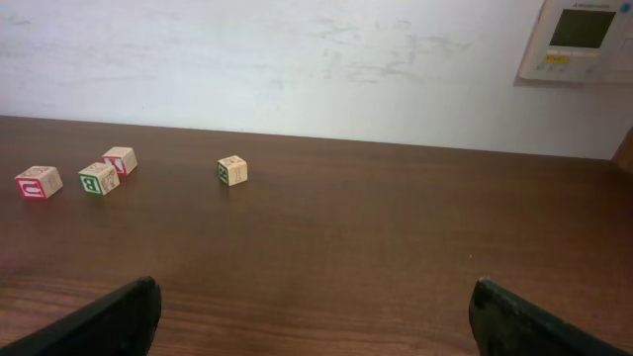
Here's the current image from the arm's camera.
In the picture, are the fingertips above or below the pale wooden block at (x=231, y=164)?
In the picture, the fingertips are below the pale wooden block at (x=231, y=164).
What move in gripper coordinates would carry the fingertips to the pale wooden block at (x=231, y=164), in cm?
Using the gripper's own axes, the move from the fingertips to the pale wooden block at (x=231, y=164) is 11.8 centimeters left, 10.1 centimeters down and 34.7 centimeters forward.
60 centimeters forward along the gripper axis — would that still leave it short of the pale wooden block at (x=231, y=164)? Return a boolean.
false
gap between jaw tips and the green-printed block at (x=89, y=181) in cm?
It measures 43.1 centimeters.
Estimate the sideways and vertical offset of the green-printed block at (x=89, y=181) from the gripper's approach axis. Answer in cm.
The in-plane displacement from the gripper axis to the green-printed block at (x=89, y=181) amounts to 29.3 centimeters left and 10.5 centimeters down.
